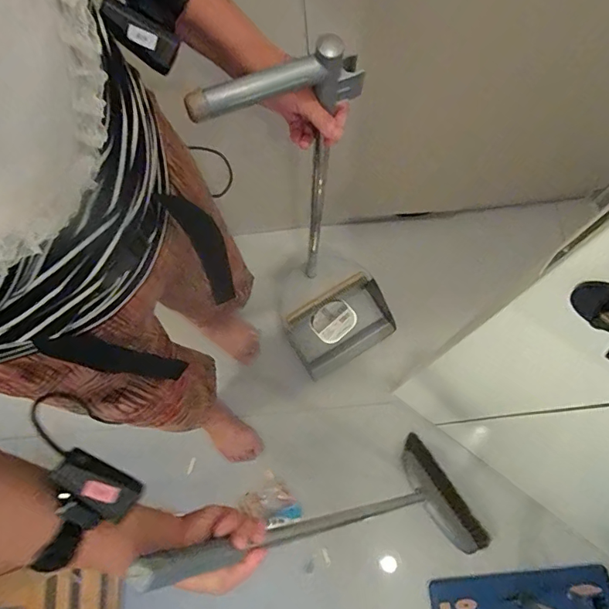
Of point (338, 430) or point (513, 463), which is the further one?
point (338, 430)

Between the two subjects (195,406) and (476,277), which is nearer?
(195,406)

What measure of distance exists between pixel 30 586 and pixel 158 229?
3.541 feet

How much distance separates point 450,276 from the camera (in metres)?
1.32

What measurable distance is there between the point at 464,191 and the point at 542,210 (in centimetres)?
19.0

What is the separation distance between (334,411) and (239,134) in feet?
2.50

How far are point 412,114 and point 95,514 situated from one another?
92.2 centimetres

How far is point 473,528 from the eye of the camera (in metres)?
1.12

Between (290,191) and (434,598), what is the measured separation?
42.58 inches

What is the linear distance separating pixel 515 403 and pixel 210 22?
22.96 inches

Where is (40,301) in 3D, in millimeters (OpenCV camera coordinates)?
(-186, -2, 328)

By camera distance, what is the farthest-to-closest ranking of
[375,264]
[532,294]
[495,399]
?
[375,264], [495,399], [532,294]

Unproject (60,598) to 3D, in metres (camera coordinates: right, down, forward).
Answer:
(-0.606, 0.733, 1.136)

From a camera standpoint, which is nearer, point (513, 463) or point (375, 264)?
point (513, 463)

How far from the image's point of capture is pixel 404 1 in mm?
807

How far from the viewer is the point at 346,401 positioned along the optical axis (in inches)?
51.33

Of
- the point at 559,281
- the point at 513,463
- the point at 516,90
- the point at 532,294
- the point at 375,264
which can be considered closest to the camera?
the point at 559,281

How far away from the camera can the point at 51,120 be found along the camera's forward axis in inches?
9.48

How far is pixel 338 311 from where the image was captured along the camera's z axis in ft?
4.30

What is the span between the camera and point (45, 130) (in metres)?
0.24

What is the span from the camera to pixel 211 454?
1.26 m

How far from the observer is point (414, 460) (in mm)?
1150

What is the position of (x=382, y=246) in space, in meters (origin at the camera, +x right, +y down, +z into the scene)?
(0.237, -0.173, 1.405)
